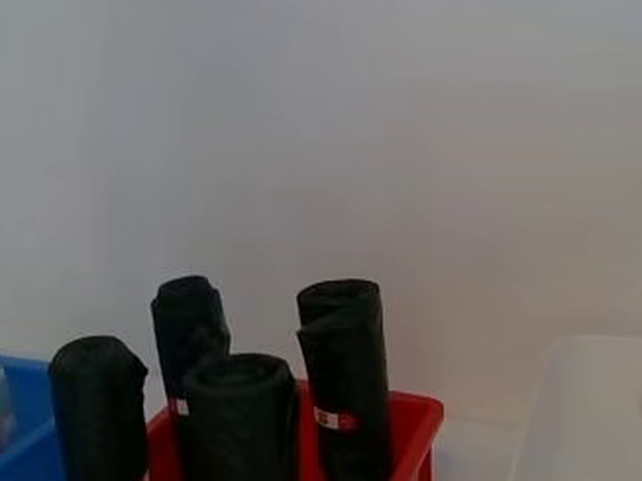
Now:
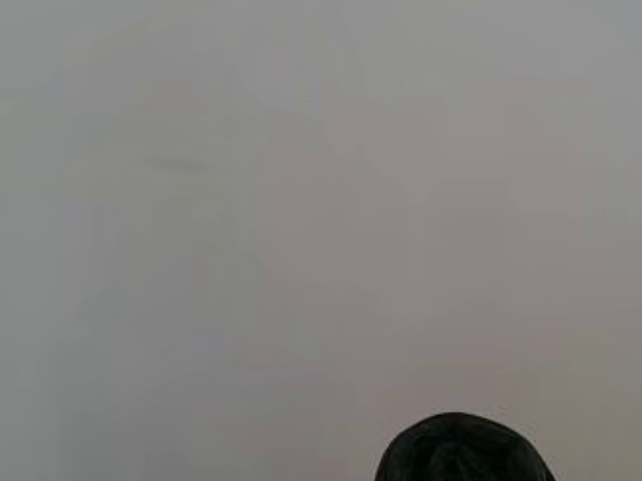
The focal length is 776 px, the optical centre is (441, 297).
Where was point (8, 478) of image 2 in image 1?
[46, 264]
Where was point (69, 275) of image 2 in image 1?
[99, 66]
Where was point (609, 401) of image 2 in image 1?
[595, 158]
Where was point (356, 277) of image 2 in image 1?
[373, 56]
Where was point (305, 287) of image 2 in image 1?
[326, 67]
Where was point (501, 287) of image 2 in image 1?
[504, 59]
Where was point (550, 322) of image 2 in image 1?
[547, 90]
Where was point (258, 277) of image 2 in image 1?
[282, 60]
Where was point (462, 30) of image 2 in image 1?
out of view
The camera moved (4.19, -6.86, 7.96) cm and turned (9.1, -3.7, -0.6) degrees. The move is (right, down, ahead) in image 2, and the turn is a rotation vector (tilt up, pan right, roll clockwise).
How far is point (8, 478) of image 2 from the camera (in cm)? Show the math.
Match in image 1: (46, 264)
Lens distortion: small
Corrected for the turn = (46, 264) rotated by (-9.1, 3.7, 0.6) degrees = (105, 383)
Shift in x = 105 − 8 = 97 px
Pixels from centre = 105 − 441 = -336 px
Depth = (focal length × move right − pixels from centre × move ahead) ÷ shift = (776 × 4.19 − (-336) × 7.96) ÷ 97 = (3251.44 − (-2674.56)) ÷ 97 = 5926 ÷ 97 = 61.1 cm
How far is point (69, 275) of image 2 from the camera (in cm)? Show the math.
Match in image 1: (99, 66)
Lens distortion: small
Corrected for the turn = (99, 66) rotated by (-9.1, 3.7, 0.6) degrees = (169, 196)
Shift in x = 169 − 69 = 100 px
Pixels from centre = 169 − 441 = -272 px
Depth = (focal length × move right − pixels from centre × move ahead) ÷ shift = (776 × 4.19 − (-272) × 7.96) ÷ 100 = (3251.44 − (-2165.12)) ÷ 100 = 5416.56 ÷ 100 = 54.2 cm
